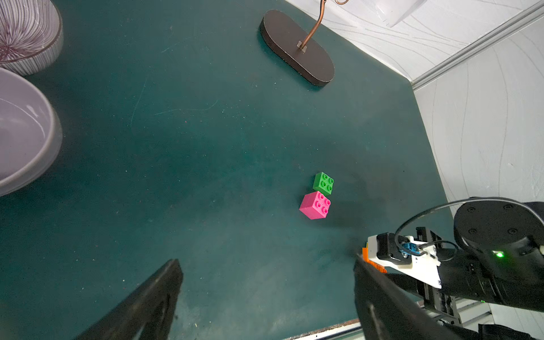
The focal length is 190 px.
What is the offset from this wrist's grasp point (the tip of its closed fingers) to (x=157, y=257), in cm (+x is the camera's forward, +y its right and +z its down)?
(13.3, -13.4, 5.4)

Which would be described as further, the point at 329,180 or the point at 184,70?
the point at 329,180

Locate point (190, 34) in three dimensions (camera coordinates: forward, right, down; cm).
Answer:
(34.2, -14.3, -21.8)

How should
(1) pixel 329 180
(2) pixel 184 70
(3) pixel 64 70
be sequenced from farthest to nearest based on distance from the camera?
(1) pixel 329 180
(2) pixel 184 70
(3) pixel 64 70

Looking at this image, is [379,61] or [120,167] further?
[379,61]

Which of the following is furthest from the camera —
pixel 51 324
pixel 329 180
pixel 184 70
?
pixel 329 180

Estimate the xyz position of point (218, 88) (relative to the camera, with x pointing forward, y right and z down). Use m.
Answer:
(0.337, -0.090, -0.125)

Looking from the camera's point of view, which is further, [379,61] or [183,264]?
[379,61]

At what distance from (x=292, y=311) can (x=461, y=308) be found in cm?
49.9

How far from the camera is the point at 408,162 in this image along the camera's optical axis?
22.39 inches

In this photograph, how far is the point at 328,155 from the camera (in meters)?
0.41

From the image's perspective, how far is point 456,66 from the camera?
2.196 feet

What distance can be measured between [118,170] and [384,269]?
411 mm

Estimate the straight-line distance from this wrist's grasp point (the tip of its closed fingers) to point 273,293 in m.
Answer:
0.22

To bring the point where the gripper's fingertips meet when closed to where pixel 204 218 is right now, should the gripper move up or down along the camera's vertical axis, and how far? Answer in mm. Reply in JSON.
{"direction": "down", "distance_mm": 20}

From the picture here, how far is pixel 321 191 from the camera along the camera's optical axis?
14.35 inches

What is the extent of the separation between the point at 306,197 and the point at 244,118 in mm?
174

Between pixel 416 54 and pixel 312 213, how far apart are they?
2.417ft

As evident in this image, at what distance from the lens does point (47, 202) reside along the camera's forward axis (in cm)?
19.9

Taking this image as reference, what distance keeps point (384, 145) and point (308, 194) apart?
0.33 m

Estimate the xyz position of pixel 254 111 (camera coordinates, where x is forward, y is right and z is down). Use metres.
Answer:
(0.359, -0.029, -0.093)

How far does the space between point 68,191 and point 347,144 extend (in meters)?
0.48

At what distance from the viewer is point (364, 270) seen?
0.284 ft

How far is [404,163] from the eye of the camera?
1.825 ft

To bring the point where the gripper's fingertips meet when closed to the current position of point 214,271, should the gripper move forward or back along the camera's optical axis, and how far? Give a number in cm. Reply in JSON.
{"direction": "forward", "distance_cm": 15.6}

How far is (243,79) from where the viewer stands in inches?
14.55

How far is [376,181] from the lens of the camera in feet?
1.53
